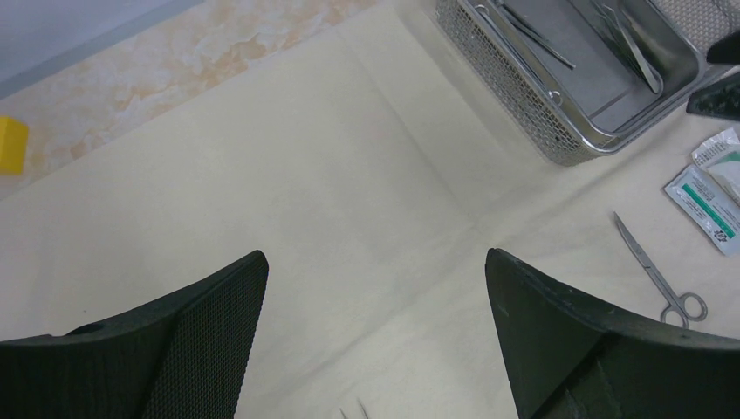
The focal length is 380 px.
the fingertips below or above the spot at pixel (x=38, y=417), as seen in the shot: above
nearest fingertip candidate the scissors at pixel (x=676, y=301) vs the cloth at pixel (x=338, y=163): the cloth
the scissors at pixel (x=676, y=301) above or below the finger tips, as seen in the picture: below
